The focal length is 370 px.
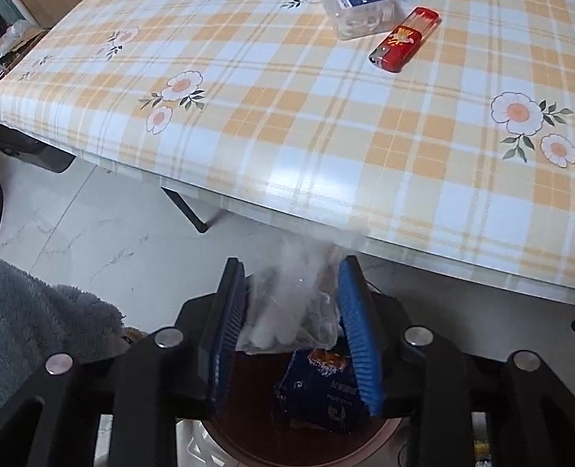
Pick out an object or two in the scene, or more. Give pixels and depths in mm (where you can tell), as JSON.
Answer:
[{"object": "bin", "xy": [290, 453], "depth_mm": 401}, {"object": "crumpled clear plastic bag", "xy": [290, 304]}]

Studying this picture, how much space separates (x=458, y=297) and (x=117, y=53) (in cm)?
66.8

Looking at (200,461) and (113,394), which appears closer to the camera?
(113,394)

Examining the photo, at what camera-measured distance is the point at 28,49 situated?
2.642 ft

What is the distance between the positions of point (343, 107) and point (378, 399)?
20.8cm

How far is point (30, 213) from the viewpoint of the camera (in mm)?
1023

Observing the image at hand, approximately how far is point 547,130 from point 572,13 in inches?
7.05

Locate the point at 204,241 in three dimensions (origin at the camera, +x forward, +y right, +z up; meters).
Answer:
(0.808, -0.185, -0.021)

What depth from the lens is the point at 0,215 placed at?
1.063m

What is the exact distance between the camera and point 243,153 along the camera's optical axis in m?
0.244

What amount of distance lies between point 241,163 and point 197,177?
38 mm

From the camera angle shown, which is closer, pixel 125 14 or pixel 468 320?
pixel 125 14

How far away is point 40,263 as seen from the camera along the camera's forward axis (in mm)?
915

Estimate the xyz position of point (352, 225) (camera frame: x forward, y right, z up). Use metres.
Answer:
(0.214, 0.038, 0.004)

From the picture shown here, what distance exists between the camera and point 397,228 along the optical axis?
204mm

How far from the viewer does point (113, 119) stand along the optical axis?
0.302m

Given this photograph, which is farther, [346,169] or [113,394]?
[346,169]

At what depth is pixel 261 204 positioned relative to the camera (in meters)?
0.239
